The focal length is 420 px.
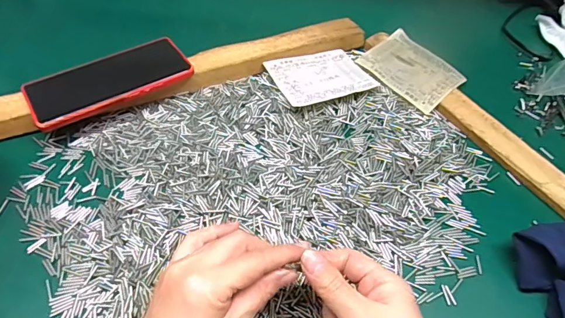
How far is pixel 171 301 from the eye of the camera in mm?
254

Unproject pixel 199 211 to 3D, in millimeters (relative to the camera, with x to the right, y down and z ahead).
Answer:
(-77, 49, 395)

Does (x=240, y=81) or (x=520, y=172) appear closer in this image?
(x=520, y=172)

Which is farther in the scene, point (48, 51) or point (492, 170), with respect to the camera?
point (48, 51)

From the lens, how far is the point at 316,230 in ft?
1.25

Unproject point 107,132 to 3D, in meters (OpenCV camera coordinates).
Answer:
(-0.182, -0.027, 0.441)

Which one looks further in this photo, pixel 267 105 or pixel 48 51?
pixel 48 51

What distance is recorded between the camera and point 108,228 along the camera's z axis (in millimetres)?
377

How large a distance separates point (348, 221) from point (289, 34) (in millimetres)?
261

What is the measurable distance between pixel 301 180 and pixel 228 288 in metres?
0.18

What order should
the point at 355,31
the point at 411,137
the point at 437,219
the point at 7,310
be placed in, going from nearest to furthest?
1. the point at 7,310
2. the point at 437,219
3. the point at 411,137
4. the point at 355,31

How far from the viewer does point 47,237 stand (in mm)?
372

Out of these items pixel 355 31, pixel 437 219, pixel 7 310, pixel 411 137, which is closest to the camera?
pixel 7 310

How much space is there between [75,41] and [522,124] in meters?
0.58

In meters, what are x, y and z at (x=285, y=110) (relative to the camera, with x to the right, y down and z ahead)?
(0.004, -0.054, 0.467)

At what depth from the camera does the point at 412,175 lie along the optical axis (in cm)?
42.8

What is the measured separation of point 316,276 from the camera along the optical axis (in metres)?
0.28

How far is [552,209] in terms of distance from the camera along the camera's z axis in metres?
0.42

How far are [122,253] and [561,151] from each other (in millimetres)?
463

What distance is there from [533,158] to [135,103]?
427 millimetres

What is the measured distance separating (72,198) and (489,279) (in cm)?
38.8

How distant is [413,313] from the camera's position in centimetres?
26.9

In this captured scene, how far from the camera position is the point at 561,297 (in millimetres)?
346
